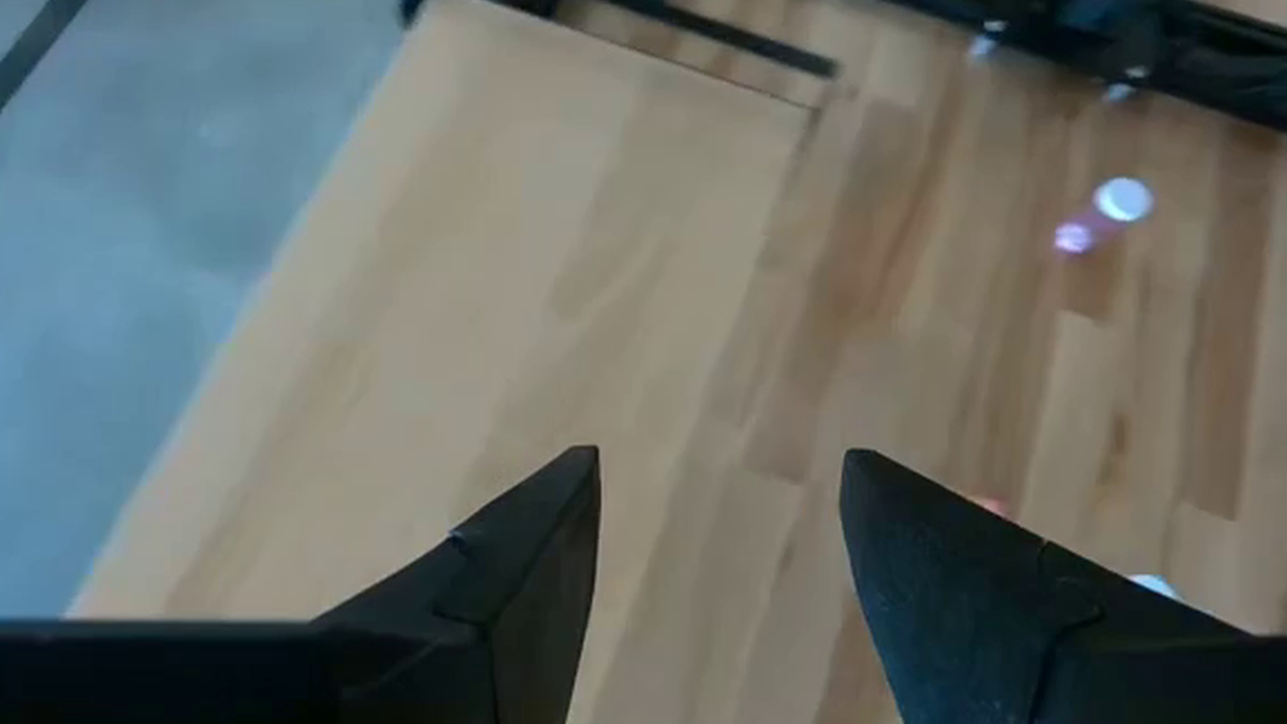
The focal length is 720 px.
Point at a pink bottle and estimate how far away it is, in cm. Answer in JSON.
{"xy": [1121, 206], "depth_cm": 43.4}
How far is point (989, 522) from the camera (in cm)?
8.0
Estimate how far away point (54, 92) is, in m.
1.45
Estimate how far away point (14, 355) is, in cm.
128.0
